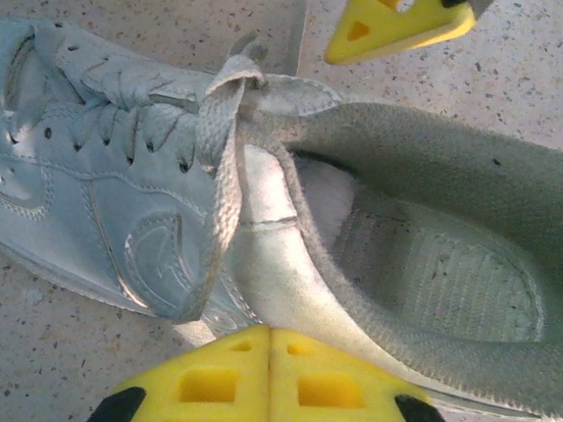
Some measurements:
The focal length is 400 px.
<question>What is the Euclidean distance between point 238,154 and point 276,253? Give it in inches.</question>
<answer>0.9 in</answer>
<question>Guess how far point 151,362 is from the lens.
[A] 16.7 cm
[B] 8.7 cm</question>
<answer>A</answer>
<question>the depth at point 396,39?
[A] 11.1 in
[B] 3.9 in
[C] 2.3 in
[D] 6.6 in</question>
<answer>B</answer>
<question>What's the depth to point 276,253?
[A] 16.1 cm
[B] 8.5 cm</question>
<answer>B</answer>
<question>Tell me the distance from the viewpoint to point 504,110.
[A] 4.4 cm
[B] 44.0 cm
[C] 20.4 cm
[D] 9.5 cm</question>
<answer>C</answer>
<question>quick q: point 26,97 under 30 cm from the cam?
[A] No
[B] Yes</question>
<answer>B</answer>
